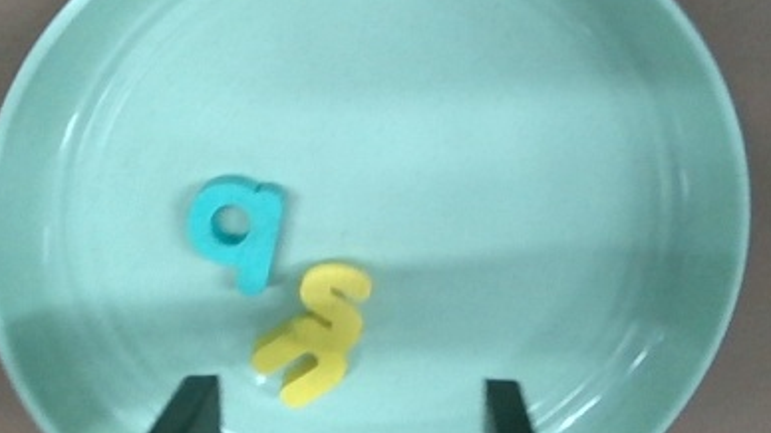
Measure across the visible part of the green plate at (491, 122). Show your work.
Actual size ≈ 19.5 cm
Edge pixels: (27, 402), (695, 30)
Size in the image = √((695 − 27)² + (402 − 30)²) = 765 px
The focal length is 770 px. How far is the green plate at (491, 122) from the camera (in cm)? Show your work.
Distance from the camera = focal length × actual size / size in the image = 770 × 19.5 / 765 = 19.6 cm
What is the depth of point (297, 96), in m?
0.206
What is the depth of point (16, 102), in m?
0.177
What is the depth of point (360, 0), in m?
0.198
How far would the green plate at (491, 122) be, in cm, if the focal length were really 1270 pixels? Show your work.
Distance from the camera = focal length × actual size / size in the image = 1270 × 19.5 / 765 = 32.4 cm
